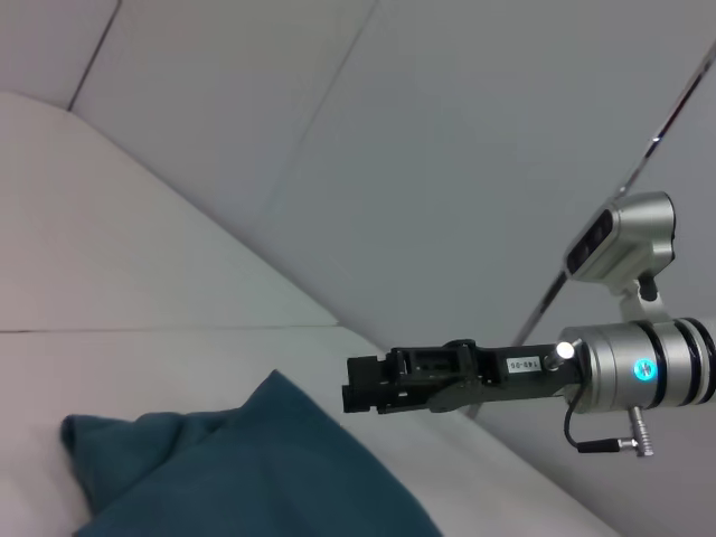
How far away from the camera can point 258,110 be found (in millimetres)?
946

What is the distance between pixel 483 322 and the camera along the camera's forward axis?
80.6cm

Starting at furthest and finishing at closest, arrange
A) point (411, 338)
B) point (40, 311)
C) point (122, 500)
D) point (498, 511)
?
point (411, 338), point (498, 511), point (40, 311), point (122, 500)

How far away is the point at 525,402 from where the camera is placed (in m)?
0.78

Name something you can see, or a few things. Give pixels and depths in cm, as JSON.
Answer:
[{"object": "shirt", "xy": [235, 470], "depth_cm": 40.8}]

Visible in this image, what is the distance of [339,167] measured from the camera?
0.89 metres

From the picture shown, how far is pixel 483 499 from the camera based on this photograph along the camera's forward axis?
607mm

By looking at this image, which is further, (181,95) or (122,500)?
(181,95)

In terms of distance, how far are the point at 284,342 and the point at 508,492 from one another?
0.26 meters

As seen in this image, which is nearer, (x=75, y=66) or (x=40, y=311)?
(x=40, y=311)

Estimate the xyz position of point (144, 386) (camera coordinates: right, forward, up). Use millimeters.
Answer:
(-138, 461, -76)

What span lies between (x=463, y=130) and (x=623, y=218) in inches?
14.75

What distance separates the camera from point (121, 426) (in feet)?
1.30

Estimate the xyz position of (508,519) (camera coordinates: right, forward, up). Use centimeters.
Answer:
(13.7, 59.7, -21.5)

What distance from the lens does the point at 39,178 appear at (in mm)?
724

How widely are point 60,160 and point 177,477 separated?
570 mm

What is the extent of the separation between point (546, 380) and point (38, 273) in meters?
0.38

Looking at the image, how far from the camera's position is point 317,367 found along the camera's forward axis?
26.49 inches
